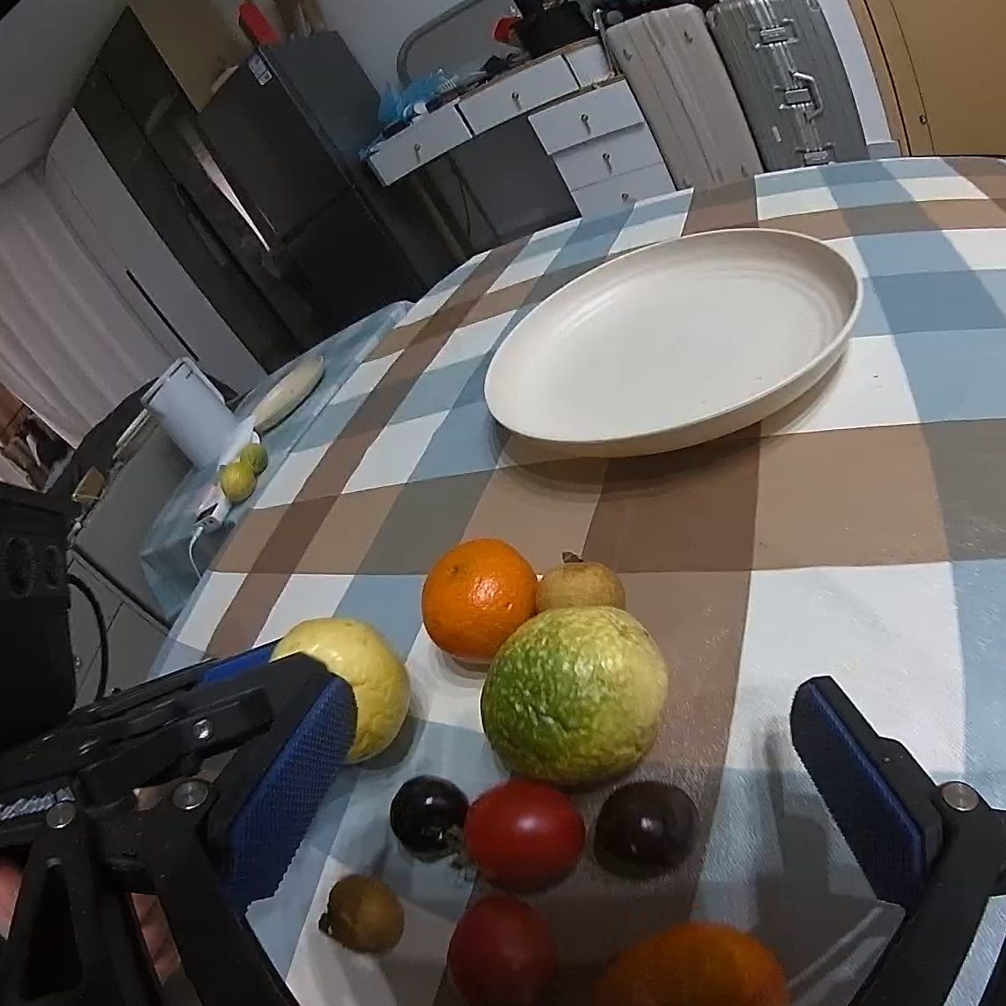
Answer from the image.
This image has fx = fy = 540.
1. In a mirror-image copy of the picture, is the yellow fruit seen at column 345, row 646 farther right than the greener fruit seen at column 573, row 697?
yes
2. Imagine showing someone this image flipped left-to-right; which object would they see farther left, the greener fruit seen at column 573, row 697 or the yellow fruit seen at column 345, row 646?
the greener fruit
